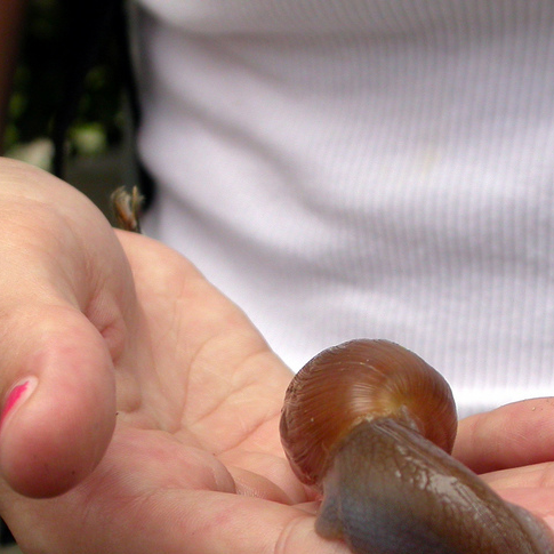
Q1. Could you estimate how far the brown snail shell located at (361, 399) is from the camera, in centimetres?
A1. About 30.2 centimetres from the camera.

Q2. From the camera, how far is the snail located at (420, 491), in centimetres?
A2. Estimated at 27.3 centimetres.

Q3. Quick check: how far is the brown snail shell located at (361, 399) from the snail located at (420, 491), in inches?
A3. Roughly 1.4 inches.

